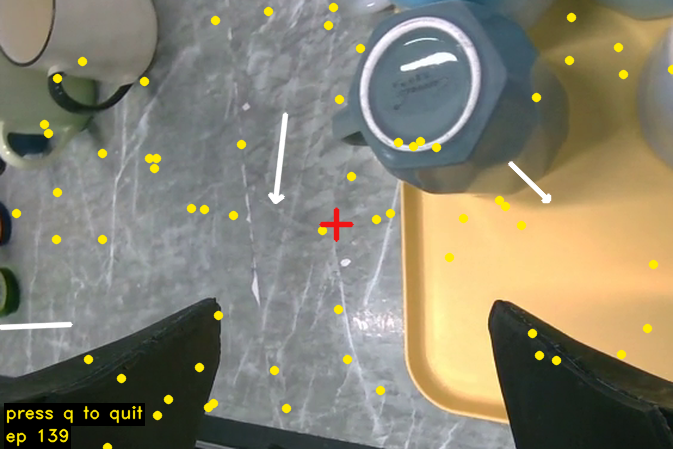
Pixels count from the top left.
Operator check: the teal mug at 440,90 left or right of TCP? right
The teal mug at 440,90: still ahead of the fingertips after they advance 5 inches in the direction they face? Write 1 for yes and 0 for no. 0
